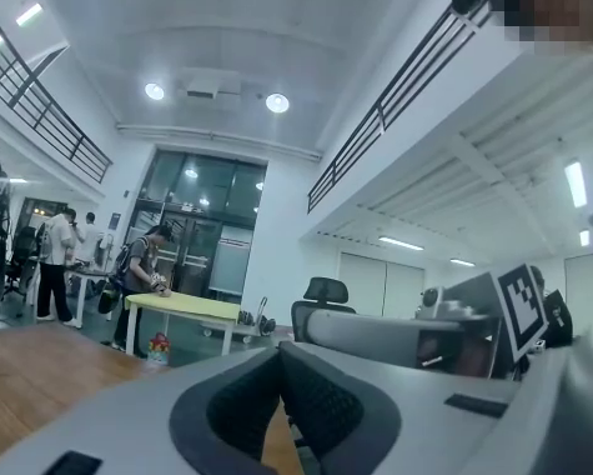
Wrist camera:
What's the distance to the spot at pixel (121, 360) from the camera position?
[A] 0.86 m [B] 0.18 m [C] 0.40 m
[C]

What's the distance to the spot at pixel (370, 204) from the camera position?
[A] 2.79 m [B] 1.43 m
[A]

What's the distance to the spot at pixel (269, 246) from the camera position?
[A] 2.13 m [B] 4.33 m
[B]

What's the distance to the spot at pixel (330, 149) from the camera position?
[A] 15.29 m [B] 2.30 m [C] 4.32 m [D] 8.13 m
[C]

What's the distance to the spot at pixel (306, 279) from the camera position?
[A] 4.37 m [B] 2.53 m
[A]

